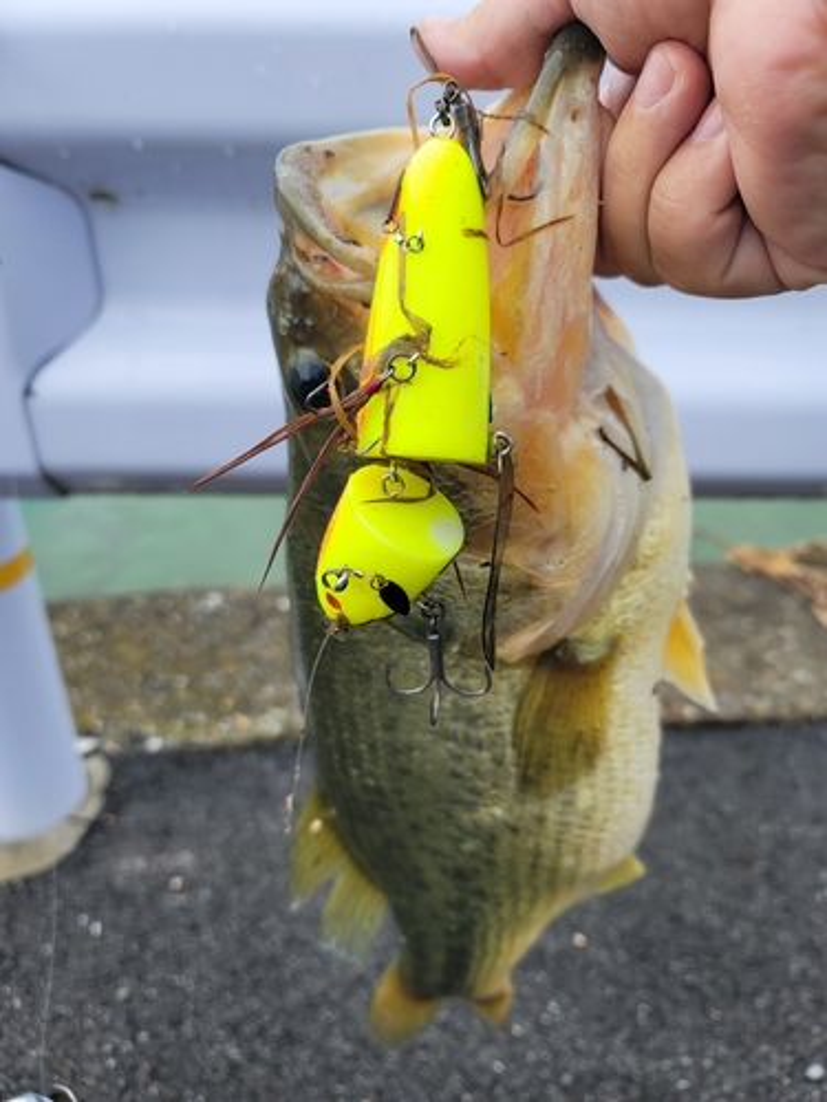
<question>Can u tell how long the large yellow lure @ [417, 391] is
Answer in cm.</question>
<answer>around 10.3 cm</answer>
<question>I need the width of the large yellow lure @ [417, 391]. Answer in cm.</question>
<answer>around 2.7 cm</answer>
